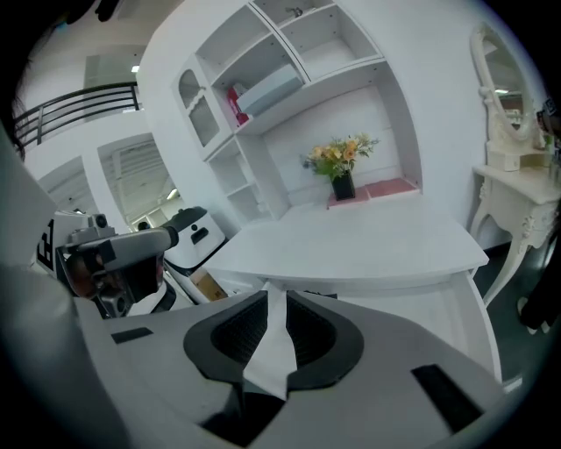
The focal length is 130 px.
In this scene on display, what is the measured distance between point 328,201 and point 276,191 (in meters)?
0.302

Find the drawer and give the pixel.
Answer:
(455, 306)

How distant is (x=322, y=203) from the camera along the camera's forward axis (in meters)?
0.708

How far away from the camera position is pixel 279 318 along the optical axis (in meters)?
0.363

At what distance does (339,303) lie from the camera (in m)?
0.079

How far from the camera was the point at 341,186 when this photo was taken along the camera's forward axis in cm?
54.8

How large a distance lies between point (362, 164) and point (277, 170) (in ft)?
1.615

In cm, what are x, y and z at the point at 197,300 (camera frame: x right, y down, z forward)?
(-76.3, 69.6, 102.4)

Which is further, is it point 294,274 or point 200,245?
point 200,245

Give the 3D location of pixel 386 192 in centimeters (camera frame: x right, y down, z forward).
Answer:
(45.3, -14.1, 46.6)

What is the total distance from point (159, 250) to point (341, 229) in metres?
0.464

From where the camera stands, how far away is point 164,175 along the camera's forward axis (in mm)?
2973

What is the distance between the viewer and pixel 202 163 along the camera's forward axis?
3.415 feet

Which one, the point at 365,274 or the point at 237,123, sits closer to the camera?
the point at 365,274

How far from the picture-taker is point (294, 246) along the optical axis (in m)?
0.452

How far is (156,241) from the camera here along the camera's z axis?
10.0 cm

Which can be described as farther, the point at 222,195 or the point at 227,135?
the point at 222,195

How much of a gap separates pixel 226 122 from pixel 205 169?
27.06 inches
